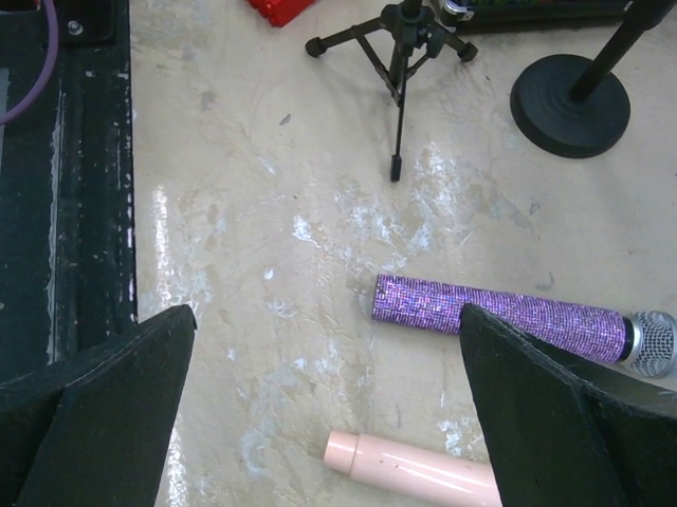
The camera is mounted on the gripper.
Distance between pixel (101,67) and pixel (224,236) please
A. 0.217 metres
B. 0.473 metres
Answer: A
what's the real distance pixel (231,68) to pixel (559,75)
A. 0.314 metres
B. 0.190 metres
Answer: A
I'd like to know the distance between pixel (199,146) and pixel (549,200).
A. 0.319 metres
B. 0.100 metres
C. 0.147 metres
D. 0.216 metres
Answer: A
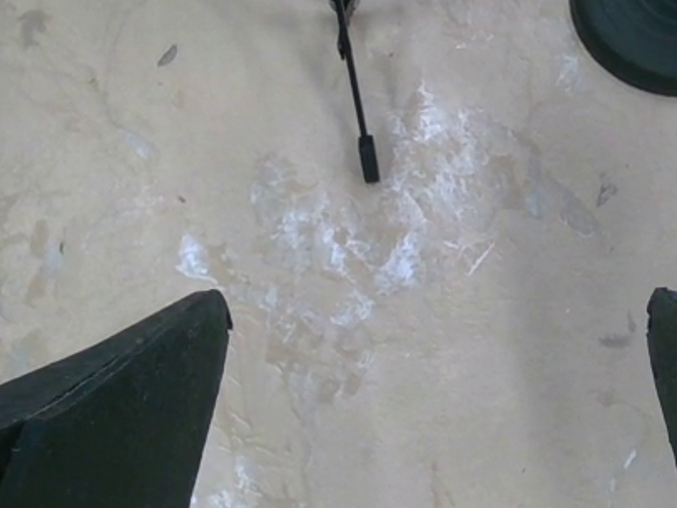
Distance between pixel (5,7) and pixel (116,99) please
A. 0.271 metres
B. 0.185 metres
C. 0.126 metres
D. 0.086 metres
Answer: D
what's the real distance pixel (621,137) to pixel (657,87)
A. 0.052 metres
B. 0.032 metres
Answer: B
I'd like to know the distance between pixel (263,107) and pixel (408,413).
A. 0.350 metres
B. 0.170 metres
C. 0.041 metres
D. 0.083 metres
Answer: B
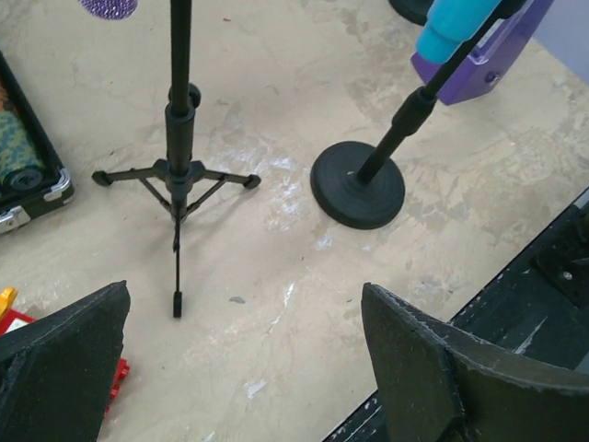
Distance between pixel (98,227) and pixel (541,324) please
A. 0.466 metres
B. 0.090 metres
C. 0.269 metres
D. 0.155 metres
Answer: A
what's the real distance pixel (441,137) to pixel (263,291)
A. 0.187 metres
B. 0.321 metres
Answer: B
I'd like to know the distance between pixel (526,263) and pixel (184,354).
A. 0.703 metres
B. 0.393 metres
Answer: B
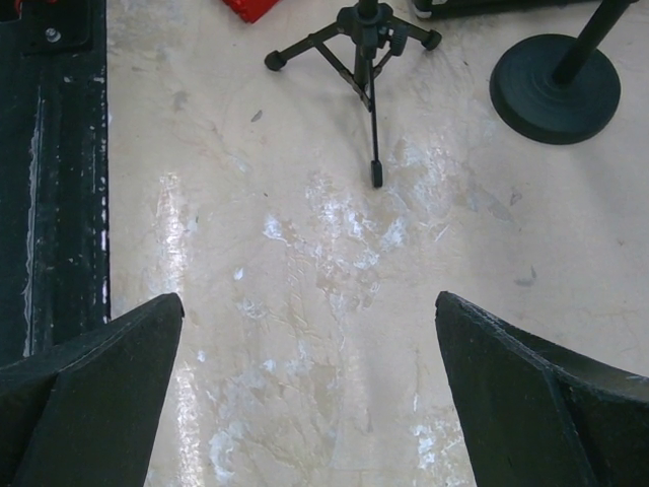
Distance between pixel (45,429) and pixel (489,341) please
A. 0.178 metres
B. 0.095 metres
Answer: B
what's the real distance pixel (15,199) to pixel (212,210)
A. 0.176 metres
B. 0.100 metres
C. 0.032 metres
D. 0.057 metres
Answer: A
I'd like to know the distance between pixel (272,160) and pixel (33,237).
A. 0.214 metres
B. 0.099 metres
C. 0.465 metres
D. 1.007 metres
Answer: A
